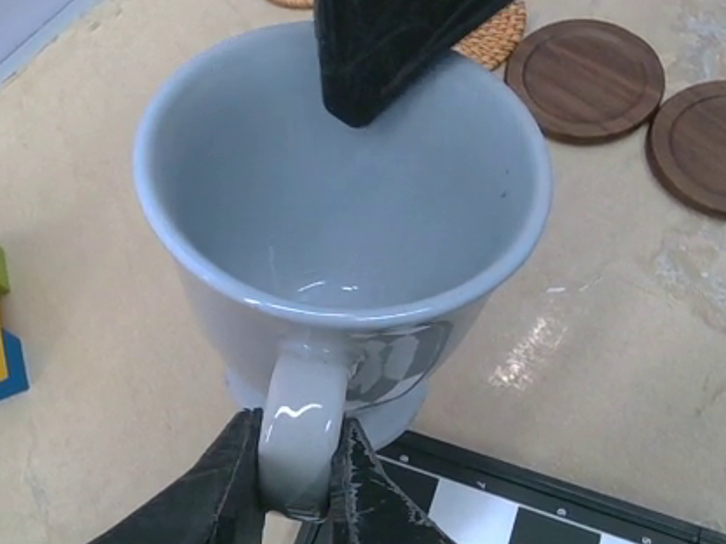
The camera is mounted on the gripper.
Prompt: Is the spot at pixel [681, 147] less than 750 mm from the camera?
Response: yes

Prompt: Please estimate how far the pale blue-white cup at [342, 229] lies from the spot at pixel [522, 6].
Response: 313 mm

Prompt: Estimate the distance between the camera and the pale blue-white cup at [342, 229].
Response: 191 mm

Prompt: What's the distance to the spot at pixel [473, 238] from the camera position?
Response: 163 mm

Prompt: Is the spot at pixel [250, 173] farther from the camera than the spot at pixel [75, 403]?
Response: no

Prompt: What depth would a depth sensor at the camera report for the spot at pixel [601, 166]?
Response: 388 mm

